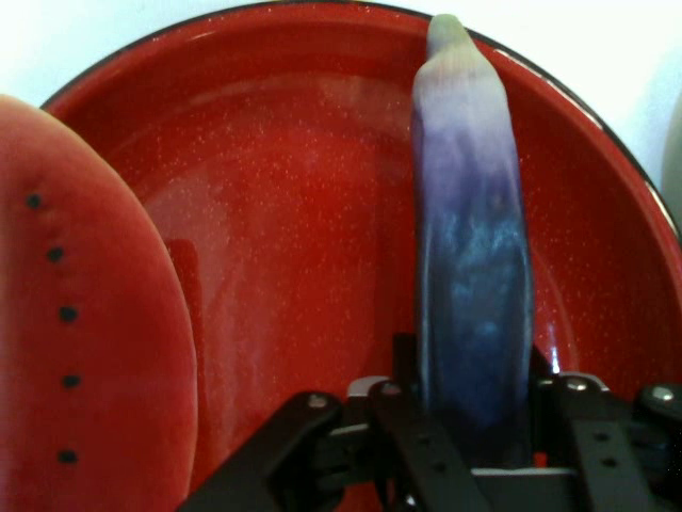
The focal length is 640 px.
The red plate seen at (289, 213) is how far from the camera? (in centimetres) Approximately 24.1 cm.
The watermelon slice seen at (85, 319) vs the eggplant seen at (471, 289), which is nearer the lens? The eggplant is nearer the lens.
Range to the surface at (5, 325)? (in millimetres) Roughly 161 mm from the viewpoint.
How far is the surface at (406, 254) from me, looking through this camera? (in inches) 9.3 in, roughly.
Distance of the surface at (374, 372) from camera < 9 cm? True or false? false
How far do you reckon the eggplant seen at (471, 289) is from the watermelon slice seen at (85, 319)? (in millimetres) Roughly 106 mm in a straight line.
